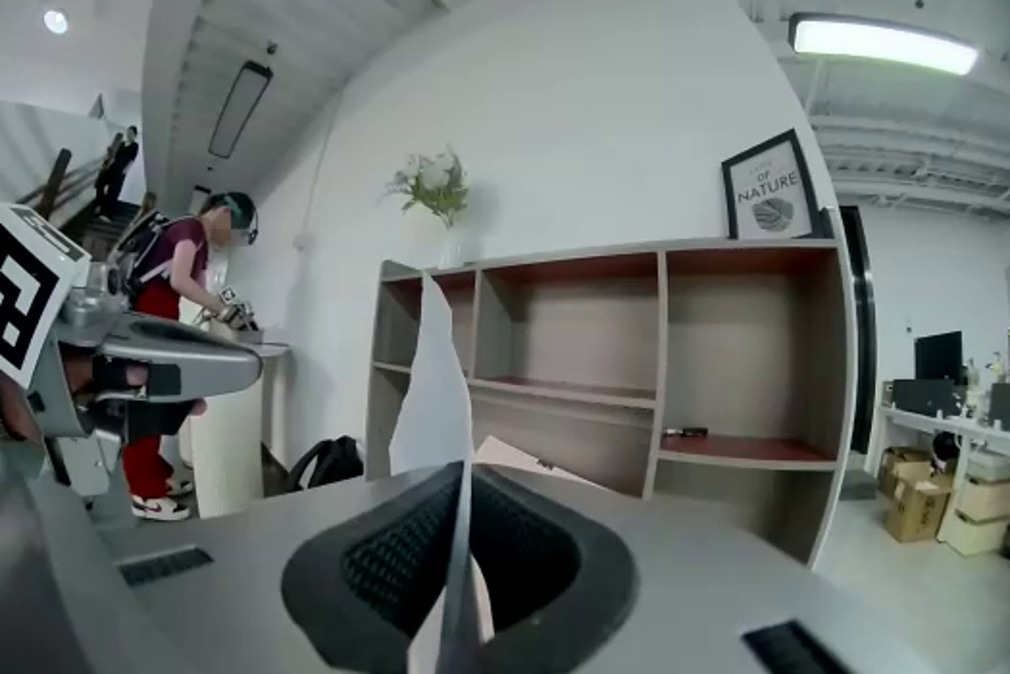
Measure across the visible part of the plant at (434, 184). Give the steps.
Real size ≈ 16.7 cm
Opposite edges: (407, 166), (464, 205)
Size in the image = √((464 − 407)² + (205 − 166)²) = 69 px
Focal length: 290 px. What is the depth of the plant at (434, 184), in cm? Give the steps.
Distance = focal length × real size / size in the image = 290 × 16.7 / 69 = 70.2 cm
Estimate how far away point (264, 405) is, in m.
1.58
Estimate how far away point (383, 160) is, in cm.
111.3
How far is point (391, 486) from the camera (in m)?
0.09
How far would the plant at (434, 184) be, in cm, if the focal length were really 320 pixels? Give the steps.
Distance = focal length × real size / size in the image = 320 × 16.7 / 69 = 77.4 cm
